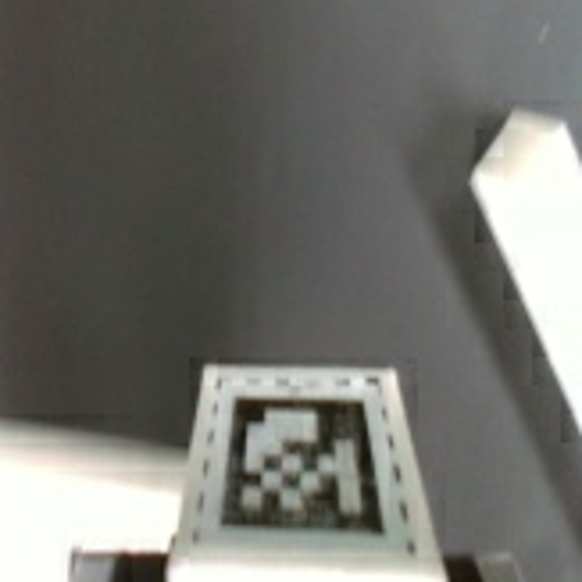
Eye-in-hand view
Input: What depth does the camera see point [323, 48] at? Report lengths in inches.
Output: Close to 8.2 in.
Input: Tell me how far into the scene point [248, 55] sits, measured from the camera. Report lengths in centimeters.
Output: 20.3 cm, roughly.
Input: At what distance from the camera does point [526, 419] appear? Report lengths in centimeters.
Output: It's 24.5 cm away.
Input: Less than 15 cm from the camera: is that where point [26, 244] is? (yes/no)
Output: no
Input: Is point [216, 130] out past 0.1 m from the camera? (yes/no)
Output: yes
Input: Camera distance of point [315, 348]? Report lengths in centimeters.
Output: It's 22.4 cm away.
